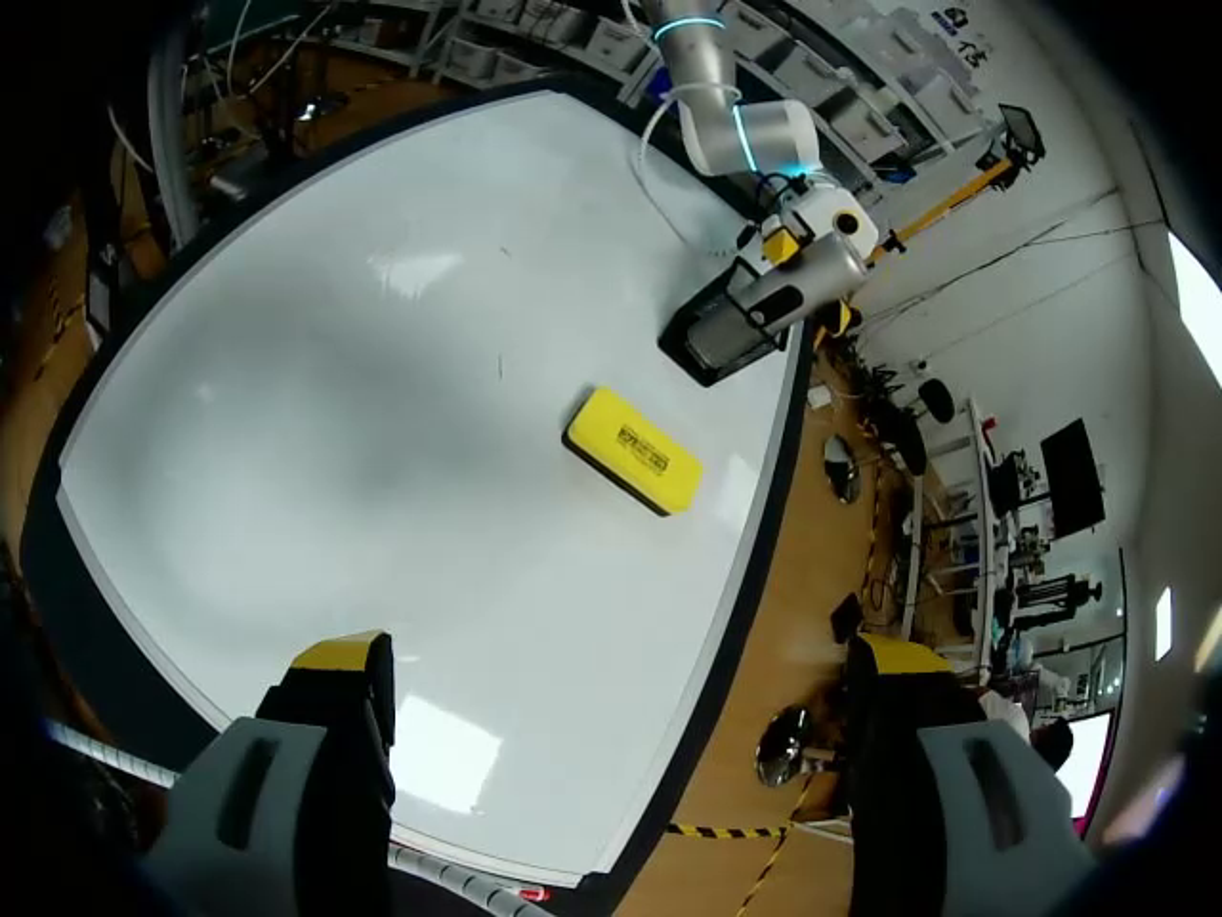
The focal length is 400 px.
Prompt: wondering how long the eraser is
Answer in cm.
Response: 11.0 centimeters

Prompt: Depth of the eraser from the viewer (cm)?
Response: 29.6 centimeters

